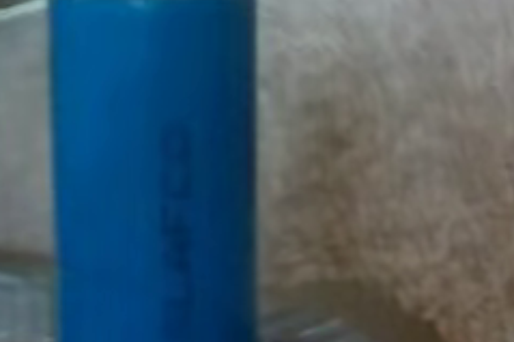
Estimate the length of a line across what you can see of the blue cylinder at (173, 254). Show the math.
Actual span ≈ 1.4 cm
Endpoints: (58, 255), (254, 254)
Apparent span = √((254 − 58)² + (255 − 254)²) = 196 px
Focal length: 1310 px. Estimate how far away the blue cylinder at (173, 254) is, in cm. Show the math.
Depth = focal length × actual span ÷ apparent span = 1310 × 1.4 ÷ 196 = 9.4 cm
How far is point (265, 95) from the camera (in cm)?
25.1
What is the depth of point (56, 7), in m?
0.094
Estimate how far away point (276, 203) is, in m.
0.250
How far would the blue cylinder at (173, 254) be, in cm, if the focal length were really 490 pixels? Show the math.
Depth = focal length × actual span ÷ apparent span = 490 × 1.4 ÷ 196 = 3.5 cm
